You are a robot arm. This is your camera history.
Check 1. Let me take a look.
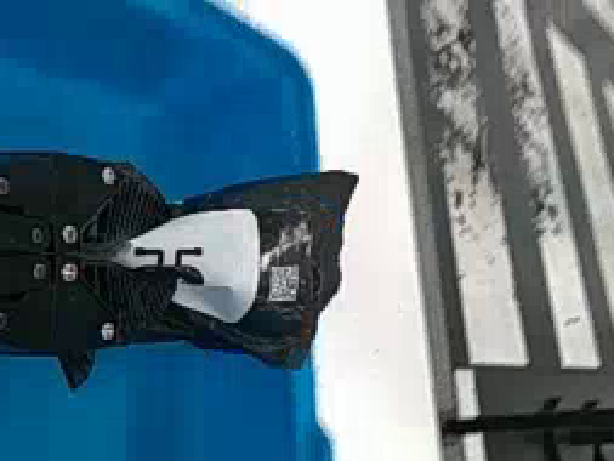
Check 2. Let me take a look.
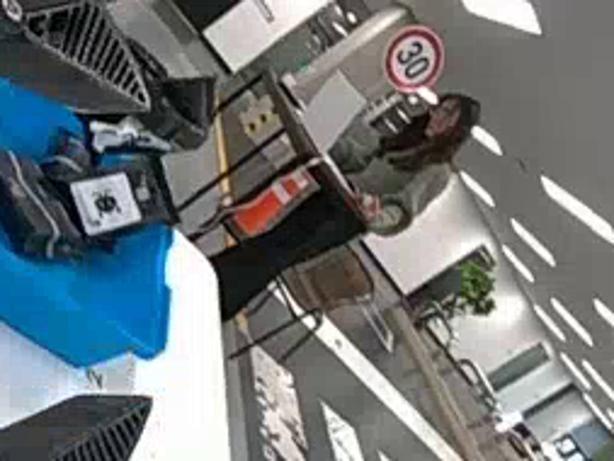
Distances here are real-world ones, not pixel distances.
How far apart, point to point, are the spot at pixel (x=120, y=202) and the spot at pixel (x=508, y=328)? 24.8 feet
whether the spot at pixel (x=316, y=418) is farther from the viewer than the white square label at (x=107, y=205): Yes
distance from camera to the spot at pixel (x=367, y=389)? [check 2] 14.6 feet
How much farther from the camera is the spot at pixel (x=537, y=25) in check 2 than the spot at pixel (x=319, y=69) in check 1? 11.0 feet
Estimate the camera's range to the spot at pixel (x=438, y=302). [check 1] 5.7 feet
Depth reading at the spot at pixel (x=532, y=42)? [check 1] 10.3 feet
